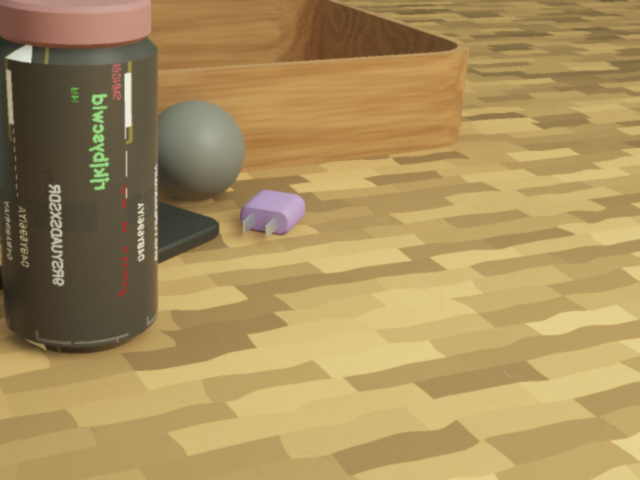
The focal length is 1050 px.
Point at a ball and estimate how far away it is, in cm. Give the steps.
Pixel: (198, 150)
Edges: (201, 101), (201, 199)
Size in pixels = 199 - 101 = 98 px
Real size ≈ 5.4 cm
Depth = focal length · real size / size in pixels = 1050 · 5.4 / 98 = 57.9 cm
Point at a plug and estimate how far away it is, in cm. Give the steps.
Pixel: (272, 213)
Edges: (241, 209), (301, 218)
Size in pixels = √((301 - 241)² + (218 - 209)²) = 61 px
Real size ≈ 3.2 cm
Depth = focal length · real size / size in pixels = 1050 · 3.2 / 61 = 55.1 cm
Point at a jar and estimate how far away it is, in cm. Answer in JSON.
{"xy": [78, 172], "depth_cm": 39.2}
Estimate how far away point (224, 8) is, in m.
0.891
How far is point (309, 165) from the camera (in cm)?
67.5
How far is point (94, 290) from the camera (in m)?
0.411
